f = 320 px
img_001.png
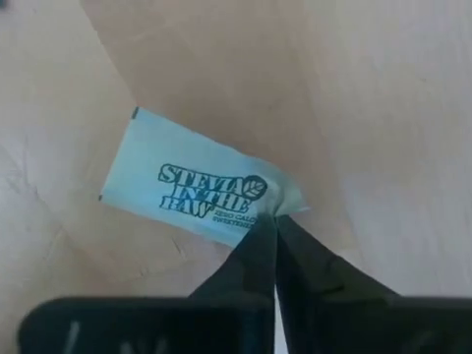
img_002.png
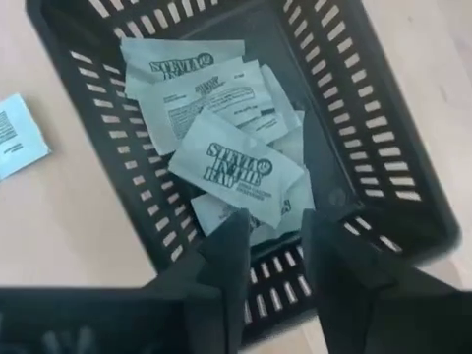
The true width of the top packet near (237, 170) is 3.5 cm.
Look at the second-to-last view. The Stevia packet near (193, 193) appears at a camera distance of 10.2 cm.
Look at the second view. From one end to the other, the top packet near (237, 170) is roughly 6.1 cm.
